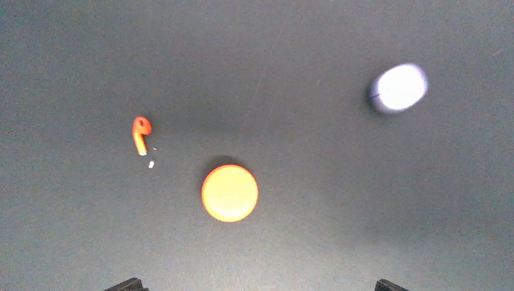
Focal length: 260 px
Prompt: Can the hand, opened 10 centimeters, get around the orange case? Answer yes or no.
Response: Yes

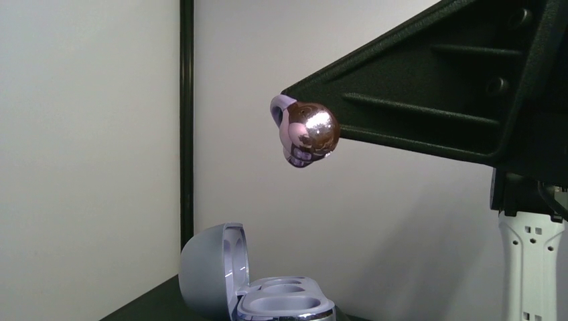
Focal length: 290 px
Prompt: Can the hand, opened 3 centimeters, get around the lavender earbud? Answer yes or no.
Response: Yes

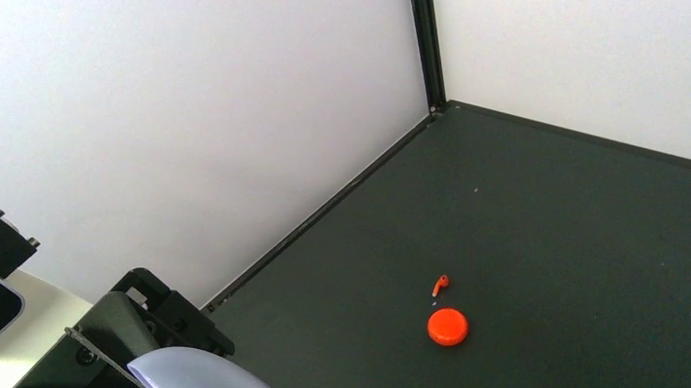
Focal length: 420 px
Prompt: Can the hand, opened 2 centimeters, get around the case? Answer yes or no.
Response: No

